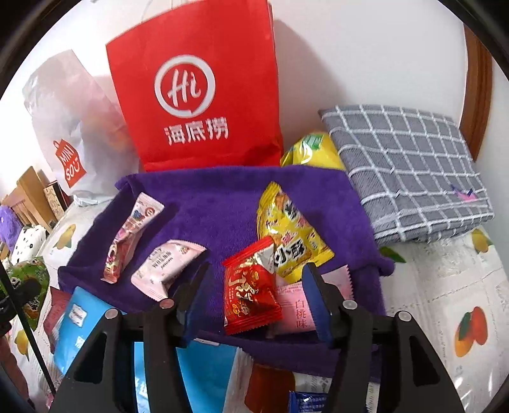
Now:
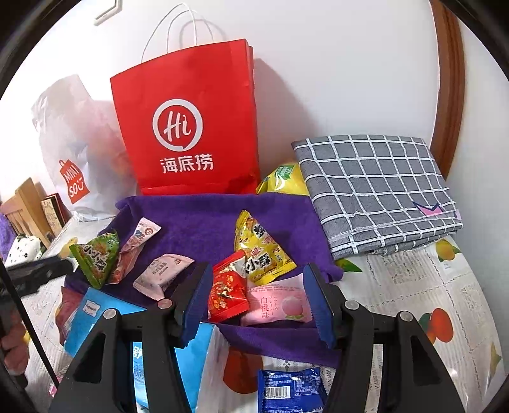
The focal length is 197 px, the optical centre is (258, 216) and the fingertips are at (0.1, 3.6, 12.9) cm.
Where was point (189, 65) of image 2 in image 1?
[199, 18]
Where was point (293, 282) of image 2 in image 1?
[335, 277]
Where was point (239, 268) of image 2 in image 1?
[266, 260]
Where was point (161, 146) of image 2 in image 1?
[165, 113]
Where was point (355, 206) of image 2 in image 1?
[397, 184]
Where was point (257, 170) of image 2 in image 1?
[280, 138]
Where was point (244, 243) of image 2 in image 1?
[272, 227]
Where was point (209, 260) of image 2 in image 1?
[223, 249]
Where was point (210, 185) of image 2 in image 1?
[224, 157]
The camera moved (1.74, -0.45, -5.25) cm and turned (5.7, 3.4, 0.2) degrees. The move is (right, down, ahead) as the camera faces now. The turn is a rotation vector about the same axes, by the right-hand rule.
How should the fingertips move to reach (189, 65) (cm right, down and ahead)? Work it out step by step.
Same point in image 1: (199, 18)
Lens distortion: too large to triangulate
Estimated depth ≈ 19.5 cm
Right of the camera ≈ -9.3 cm
Down from the camera ≈ -20.5 cm
From the fingertips = (right, down, depth) − fingertips = (-9.3, -20.5, 19.5) − (0.1, 3.6, 12.9) = (-9.4, -24.1, 6.6) cm
Is that point where the fingertips would close? no
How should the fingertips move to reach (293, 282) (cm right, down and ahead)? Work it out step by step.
Same point in image 1: (335, 277)
Lens distortion: too large to triangulate
Estimated depth ≈ 19.6 cm
Right of the camera ≈ 3.7 cm
Down from the camera ≈ 7.0 cm
From the fingertips = (right, down, depth) − fingertips = (3.7, 7.0, 19.6) − (0.1, 3.6, 12.9) = (3.6, 3.4, 6.7) cm
Is that point where the fingertips would close? no
